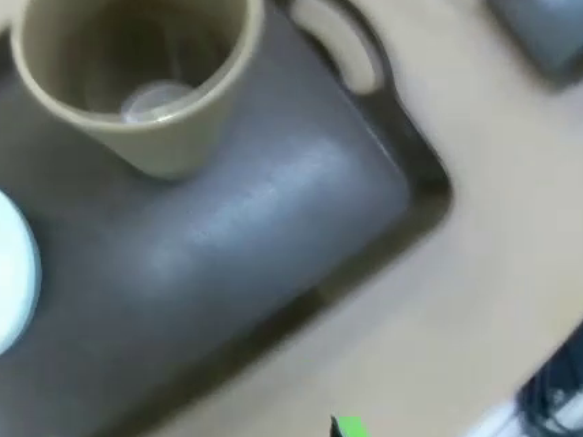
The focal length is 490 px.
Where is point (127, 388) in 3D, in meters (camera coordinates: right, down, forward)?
(-0.107, 0.111, 0.299)

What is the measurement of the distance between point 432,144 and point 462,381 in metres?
0.17

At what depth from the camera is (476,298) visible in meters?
0.35

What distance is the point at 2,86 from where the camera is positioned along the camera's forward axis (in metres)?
0.30

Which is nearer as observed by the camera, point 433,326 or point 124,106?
point 124,106

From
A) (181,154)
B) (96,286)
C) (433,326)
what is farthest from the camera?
(433,326)

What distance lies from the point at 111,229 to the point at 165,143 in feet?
0.44

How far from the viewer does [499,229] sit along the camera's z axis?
1.158 feet

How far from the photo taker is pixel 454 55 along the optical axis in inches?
14.10

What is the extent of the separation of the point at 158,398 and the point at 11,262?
129 mm

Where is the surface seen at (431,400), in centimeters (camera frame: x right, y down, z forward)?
(10.4, 13.0, 33.5)

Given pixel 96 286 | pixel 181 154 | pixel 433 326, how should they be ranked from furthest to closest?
1. pixel 433 326
2. pixel 96 286
3. pixel 181 154

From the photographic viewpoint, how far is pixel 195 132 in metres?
0.20

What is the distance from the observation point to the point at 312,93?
334 millimetres

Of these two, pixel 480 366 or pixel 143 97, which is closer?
pixel 143 97

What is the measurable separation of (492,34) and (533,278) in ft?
0.65

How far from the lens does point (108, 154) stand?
308 millimetres

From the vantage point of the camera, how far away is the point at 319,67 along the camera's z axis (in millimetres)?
336

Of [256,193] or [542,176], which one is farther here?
[542,176]

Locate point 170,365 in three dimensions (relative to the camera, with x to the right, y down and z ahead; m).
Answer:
(-0.078, 0.095, 0.304)

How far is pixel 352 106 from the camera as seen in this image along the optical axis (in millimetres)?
338

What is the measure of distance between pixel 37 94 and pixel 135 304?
0.603ft

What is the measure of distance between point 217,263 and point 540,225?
25.1 centimetres
